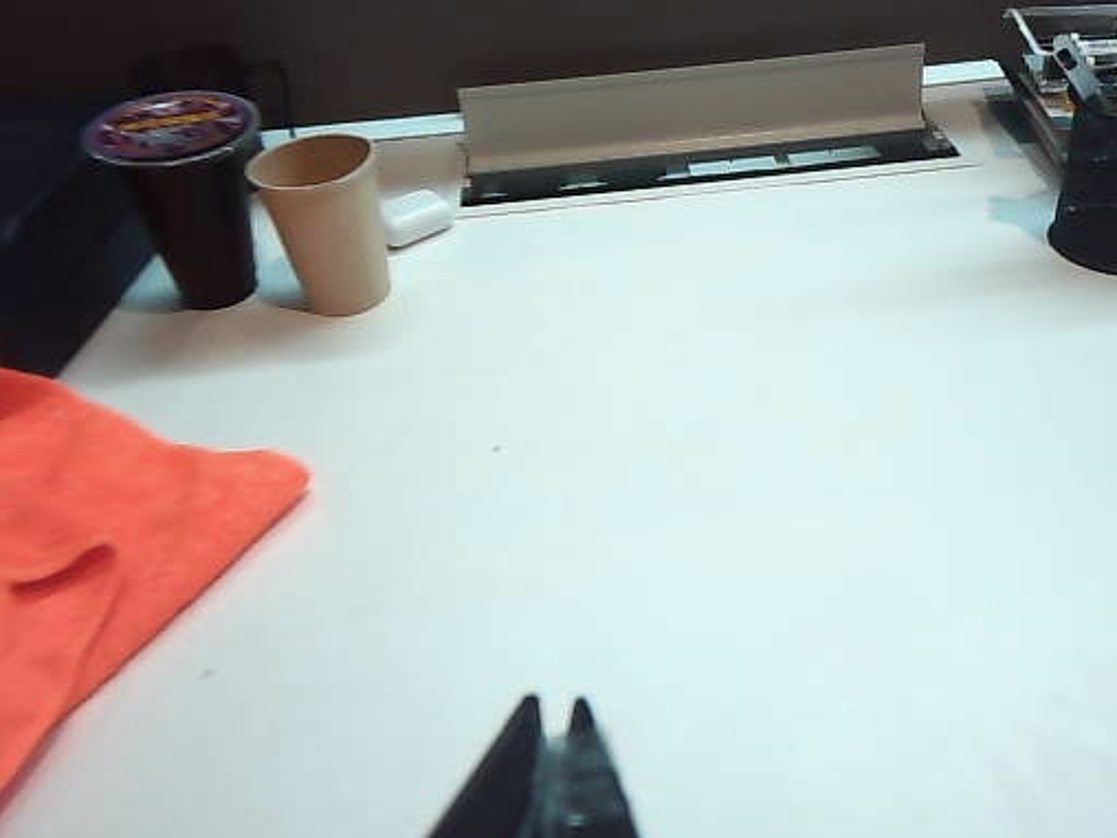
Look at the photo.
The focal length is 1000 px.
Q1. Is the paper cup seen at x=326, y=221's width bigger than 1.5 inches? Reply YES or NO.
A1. YES

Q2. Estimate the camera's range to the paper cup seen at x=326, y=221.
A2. 22.7 inches

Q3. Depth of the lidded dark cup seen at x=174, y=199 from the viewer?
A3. 22.6 inches

